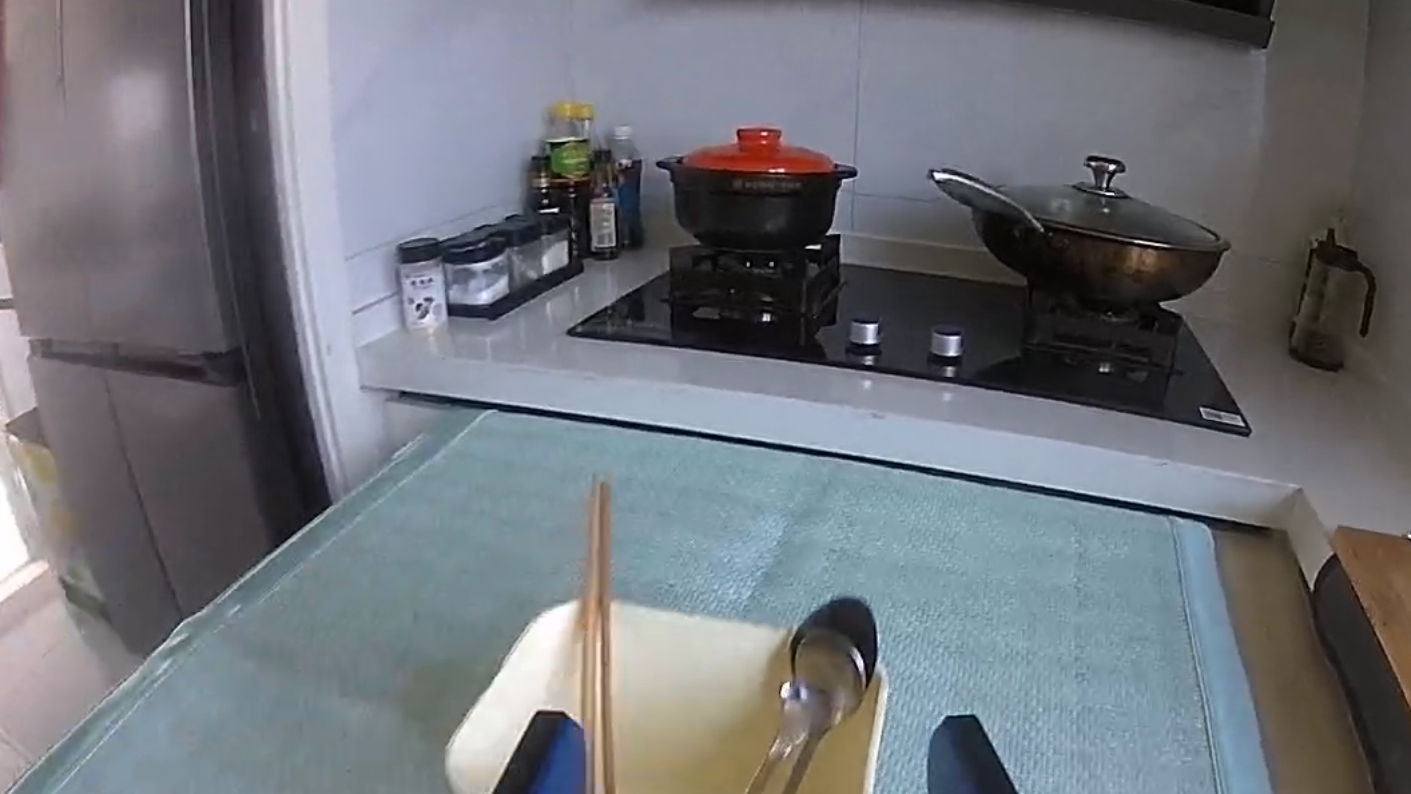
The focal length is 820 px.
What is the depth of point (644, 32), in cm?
115.4
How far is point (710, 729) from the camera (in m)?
0.381
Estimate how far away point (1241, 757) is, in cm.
44.5
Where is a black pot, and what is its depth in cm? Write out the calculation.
Location: (732, 210)
Opposite edges: (674, 201), (835, 209)
Apparent size = √((835 − 674)² + (209 − 201)²) = 161 px
Actual size ≈ 19.7 cm
Depth = focal length × actual size ÷ apparent size = 820 × 19.7 ÷ 161 = 100.3 cm
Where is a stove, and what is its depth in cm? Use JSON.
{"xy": [806, 306], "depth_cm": 96.7}
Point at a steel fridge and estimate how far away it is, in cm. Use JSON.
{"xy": [131, 198], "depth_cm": 83.3}
